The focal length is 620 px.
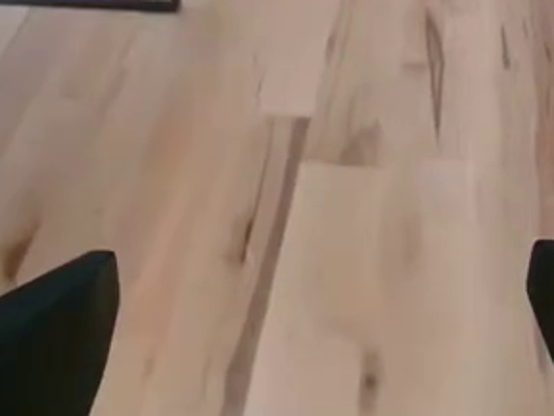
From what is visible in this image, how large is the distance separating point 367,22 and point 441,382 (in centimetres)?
23.0

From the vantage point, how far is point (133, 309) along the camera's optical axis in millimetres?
301

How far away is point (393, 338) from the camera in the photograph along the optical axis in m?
0.28

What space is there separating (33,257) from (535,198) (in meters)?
0.26

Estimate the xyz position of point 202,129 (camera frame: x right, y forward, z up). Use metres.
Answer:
(-0.044, 0.358, 0.046)

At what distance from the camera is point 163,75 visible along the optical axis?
1.269 ft

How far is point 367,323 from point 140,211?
13.3 centimetres

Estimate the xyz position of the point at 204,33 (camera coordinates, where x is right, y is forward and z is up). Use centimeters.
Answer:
(-4.8, 40.5, 11.6)

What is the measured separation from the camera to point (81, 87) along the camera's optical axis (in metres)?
0.39

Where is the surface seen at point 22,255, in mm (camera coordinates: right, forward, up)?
(-134, 325, -25)

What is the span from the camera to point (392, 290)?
291 millimetres

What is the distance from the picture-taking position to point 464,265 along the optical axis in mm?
293

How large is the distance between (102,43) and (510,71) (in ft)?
0.86

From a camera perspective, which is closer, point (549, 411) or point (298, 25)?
point (549, 411)

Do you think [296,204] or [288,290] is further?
[296,204]

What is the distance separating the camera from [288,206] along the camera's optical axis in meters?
0.32

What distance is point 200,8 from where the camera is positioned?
41.9 cm

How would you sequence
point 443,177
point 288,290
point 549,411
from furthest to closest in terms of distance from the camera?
point 443,177 > point 288,290 > point 549,411

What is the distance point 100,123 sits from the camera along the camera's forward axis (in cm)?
37.1

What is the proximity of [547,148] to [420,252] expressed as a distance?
0.300ft

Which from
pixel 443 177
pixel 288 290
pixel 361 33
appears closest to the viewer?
pixel 288 290

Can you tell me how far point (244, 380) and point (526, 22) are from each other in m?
0.27
